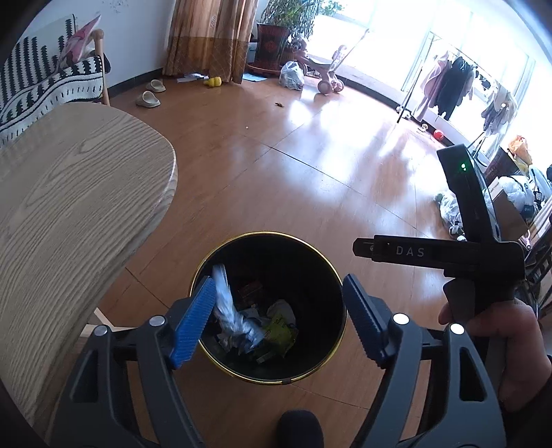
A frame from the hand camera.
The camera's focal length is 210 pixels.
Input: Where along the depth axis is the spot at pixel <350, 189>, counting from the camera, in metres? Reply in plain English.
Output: Somewhere near 0.902 metres.
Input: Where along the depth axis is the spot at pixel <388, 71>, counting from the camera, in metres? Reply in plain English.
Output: Somewhere near 2.003 metres.
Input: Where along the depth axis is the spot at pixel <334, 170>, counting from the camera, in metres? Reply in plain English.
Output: Somewhere near 0.960 metres.
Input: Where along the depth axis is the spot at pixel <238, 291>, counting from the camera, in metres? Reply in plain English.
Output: Somewhere near 0.463 metres.
